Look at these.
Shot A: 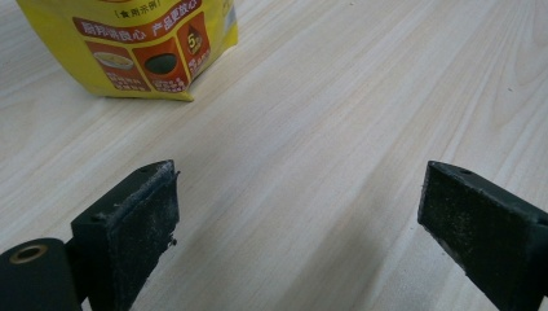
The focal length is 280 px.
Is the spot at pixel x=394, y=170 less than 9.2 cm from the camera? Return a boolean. false
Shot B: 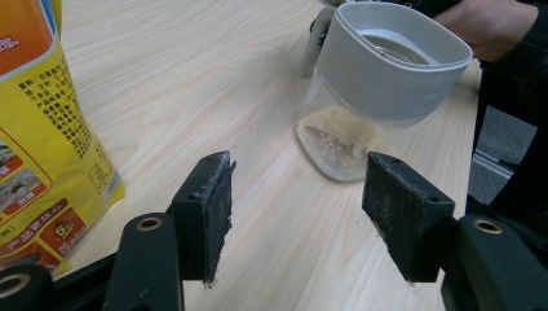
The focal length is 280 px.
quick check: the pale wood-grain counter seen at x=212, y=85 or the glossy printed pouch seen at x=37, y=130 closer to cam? the glossy printed pouch
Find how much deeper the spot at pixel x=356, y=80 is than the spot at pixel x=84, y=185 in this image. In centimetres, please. 3.6 cm
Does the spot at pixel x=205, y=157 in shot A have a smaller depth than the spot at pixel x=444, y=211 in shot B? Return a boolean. false
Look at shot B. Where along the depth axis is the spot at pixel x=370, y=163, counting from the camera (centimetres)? 10.2 cm
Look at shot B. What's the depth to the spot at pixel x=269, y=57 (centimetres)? 31.4 cm
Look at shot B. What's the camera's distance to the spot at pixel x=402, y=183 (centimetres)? 8.1 cm
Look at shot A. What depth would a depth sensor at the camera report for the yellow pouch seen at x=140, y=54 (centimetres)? 10.4 cm
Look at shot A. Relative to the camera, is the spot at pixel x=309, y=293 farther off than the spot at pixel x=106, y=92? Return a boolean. false
